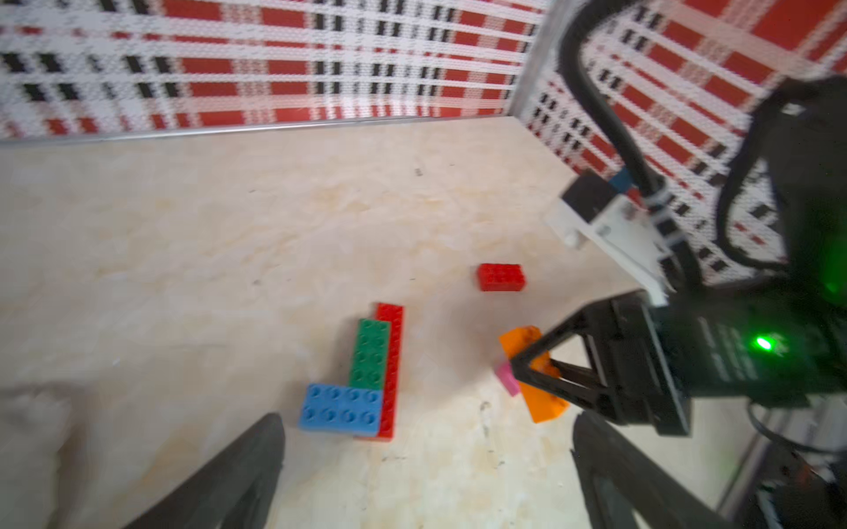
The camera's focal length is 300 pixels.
In the camera image, does the blue brick at pixel x=339, y=408 fail to be on the gripper's left? Answer: no
From the camera's view, which of right or left makes the statement 'the orange lego brick at pixel x=545, y=404 lies to the ___ of the green brick at pixel x=372, y=338' true? Answer: right
If the orange lego brick at pixel x=545, y=404 is tapped gently on its left side as the camera sees it, so it shifts a bit, are the blue brick at pixel x=339, y=408 and the orange lego brick at pixel x=545, y=404 closer together or further apart afterwards? Answer: further apart
